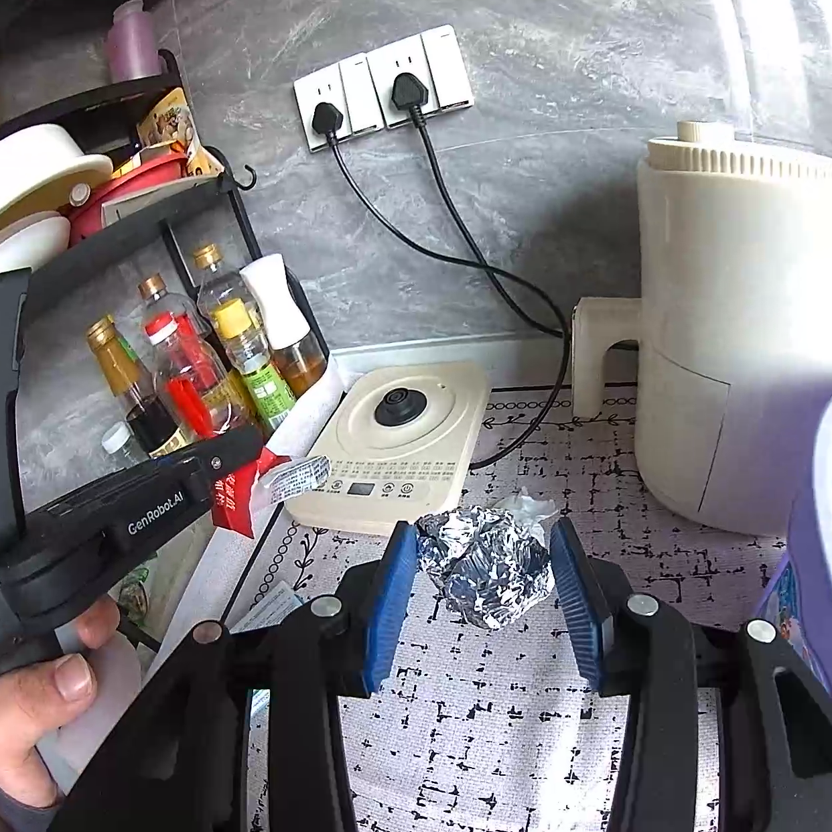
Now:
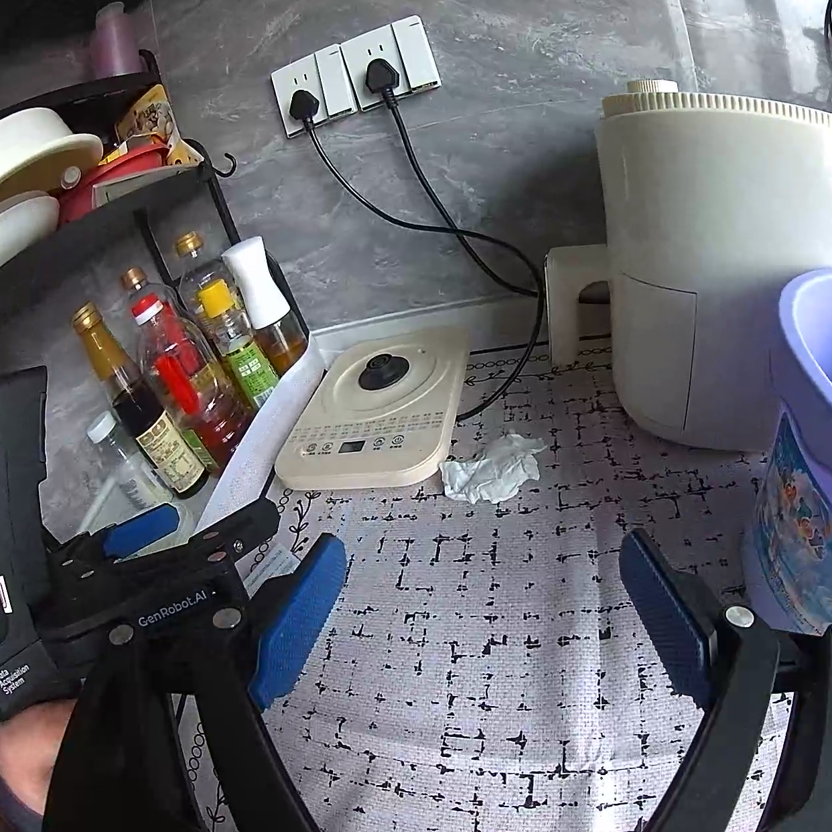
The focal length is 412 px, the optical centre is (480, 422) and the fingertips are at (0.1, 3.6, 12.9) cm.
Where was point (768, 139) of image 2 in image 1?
[824, 218]
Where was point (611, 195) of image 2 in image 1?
[649, 257]
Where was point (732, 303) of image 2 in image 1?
[767, 396]
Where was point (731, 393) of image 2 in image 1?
[752, 484]
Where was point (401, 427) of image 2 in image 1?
[412, 474]
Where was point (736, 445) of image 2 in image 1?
[751, 529]
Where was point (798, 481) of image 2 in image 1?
[793, 630]
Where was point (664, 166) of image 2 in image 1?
[708, 238]
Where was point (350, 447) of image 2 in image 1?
[359, 489]
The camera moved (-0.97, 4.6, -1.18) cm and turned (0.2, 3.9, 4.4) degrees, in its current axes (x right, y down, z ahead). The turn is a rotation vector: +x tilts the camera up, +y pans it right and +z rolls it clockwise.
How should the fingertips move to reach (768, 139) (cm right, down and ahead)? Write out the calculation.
Match in image 1: (824, 218)
Lens distortion: too large to triangulate
Depth by eye ≈ 13.2 cm
Right of the camera ≈ 14.6 cm
Down from the camera ≈ -14.4 cm
From the fingertips = (right, down, depth) - fingertips = (14.6, -14.4, 13.2) - (0.1, 3.6, 12.9) = (14.5, -18.0, 0.3) cm
If I closed now, would that point be between the fingertips? no
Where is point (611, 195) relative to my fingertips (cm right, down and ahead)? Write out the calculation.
Match in image 1: (649, 257)
Lens distortion: too large to triangulate
Depth by eye ≈ 22.7 cm
Right of the camera ≈ 8.4 cm
Down from the camera ≈ -14.7 cm
From the fingertips = (right, down, depth) - fingertips = (8.4, -14.7, 22.7) - (0.1, 3.6, 12.9) = (8.3, -18.3, 9.8) cm
If I closed now, would that point be between the fingertips? no
